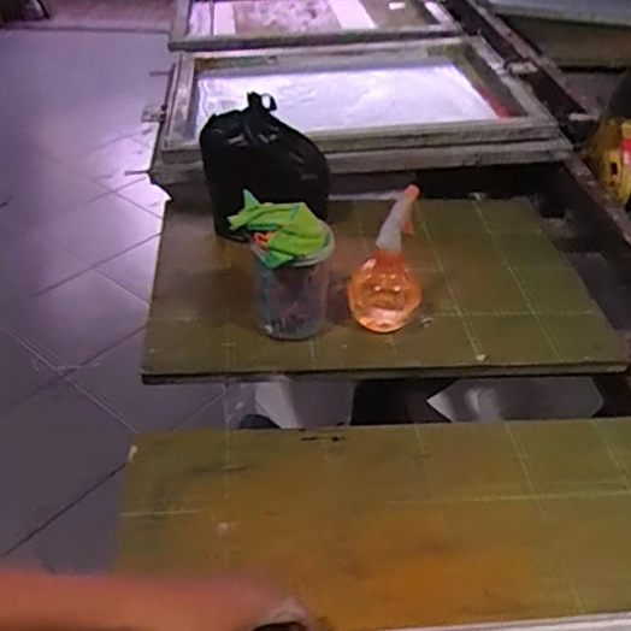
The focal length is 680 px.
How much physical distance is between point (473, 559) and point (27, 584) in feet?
1.220

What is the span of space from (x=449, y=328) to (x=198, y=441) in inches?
13.84

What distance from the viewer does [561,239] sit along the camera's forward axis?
107.7 cm

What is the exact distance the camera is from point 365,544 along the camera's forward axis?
0.612 metres

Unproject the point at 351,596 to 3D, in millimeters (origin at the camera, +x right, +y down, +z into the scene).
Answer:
(30, 240, 577)

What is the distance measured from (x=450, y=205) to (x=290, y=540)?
0.624 metres

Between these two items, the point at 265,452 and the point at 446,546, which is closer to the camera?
the point at 446,546

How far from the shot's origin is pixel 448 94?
1.269 metres

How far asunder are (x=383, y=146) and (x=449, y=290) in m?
0.299

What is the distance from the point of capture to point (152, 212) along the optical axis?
271.0cm

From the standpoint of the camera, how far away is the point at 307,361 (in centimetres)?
78.8

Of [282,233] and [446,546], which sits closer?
[446,546]

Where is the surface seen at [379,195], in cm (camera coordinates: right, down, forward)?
(10.7, -19.9, 112.0)

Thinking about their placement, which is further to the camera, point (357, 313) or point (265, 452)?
point (357, 313)

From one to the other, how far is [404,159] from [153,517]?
71.7cm

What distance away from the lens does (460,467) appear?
2.228ft

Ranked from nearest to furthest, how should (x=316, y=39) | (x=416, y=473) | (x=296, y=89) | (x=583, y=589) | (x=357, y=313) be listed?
(x=583, y=589)
(x=416, y=473)
(x=357, y=313)
(x=296, y=89)
(x=316, y=39)

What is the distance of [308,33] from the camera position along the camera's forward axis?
5.053ft

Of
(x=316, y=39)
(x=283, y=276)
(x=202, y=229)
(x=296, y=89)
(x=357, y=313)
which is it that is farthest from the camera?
(x=316, y=39)

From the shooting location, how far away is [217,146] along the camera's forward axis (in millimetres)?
906

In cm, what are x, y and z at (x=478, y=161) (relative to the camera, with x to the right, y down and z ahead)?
(26.8, -25.3, 111.0)

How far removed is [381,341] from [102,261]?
1.961 m

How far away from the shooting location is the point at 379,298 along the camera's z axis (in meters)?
0.823
